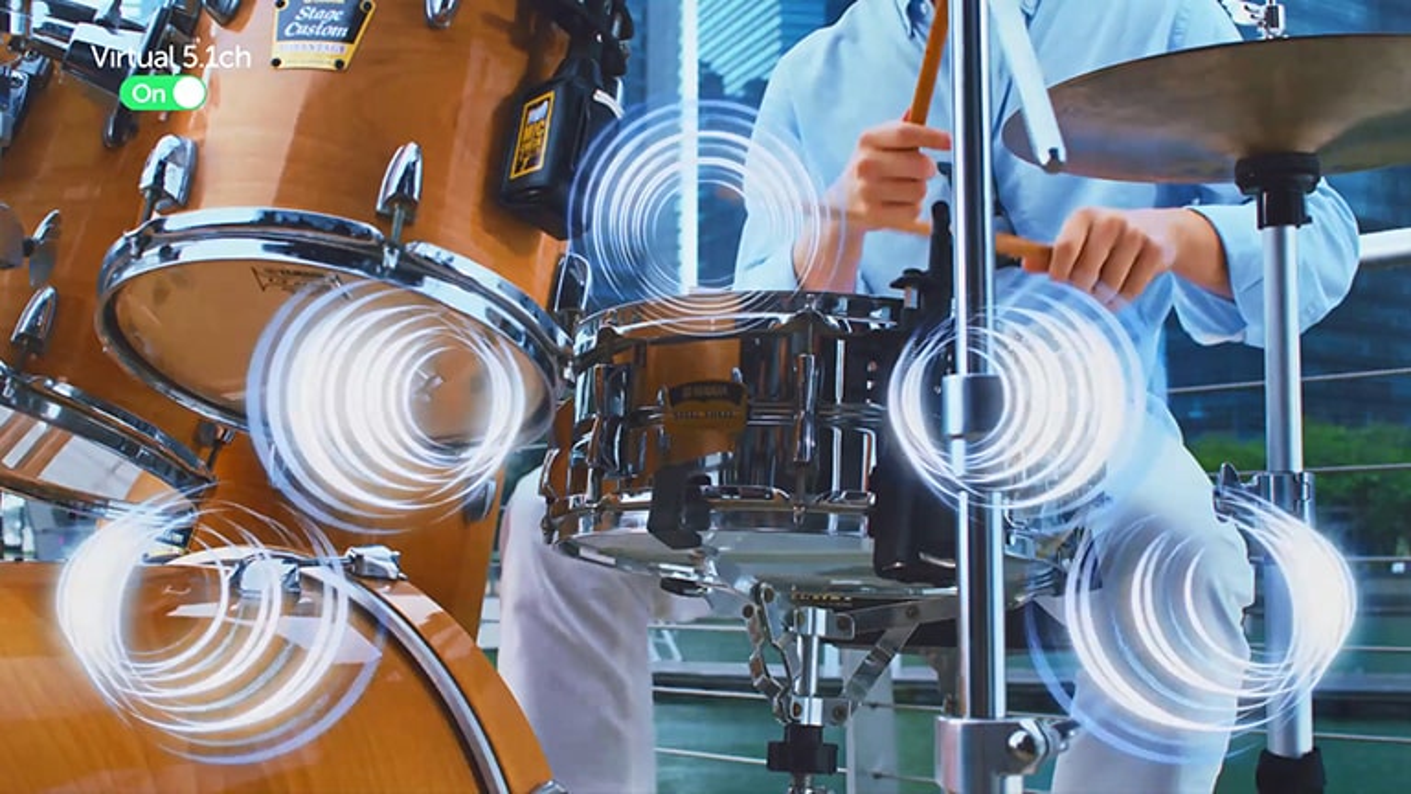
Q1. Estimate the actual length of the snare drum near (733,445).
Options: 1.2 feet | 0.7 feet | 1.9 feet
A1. 1.2 feet

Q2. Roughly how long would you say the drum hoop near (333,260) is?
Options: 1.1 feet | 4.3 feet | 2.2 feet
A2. 1.1 feet

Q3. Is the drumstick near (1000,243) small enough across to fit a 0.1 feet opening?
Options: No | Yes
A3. Yes

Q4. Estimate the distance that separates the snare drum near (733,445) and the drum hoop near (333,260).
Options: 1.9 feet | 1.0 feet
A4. 1.0 feet

